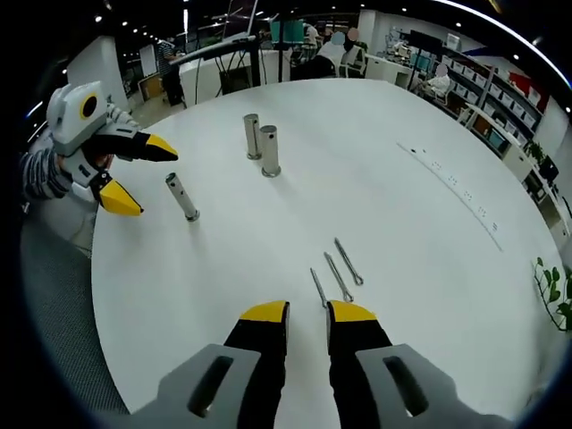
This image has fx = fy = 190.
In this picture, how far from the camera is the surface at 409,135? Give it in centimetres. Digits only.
34.0
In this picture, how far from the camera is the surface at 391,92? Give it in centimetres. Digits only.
56.7
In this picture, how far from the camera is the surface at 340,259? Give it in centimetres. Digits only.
17.5
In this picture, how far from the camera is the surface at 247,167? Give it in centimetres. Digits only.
24.7
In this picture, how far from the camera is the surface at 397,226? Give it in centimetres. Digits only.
19.8
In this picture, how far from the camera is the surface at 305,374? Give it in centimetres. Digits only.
11.3
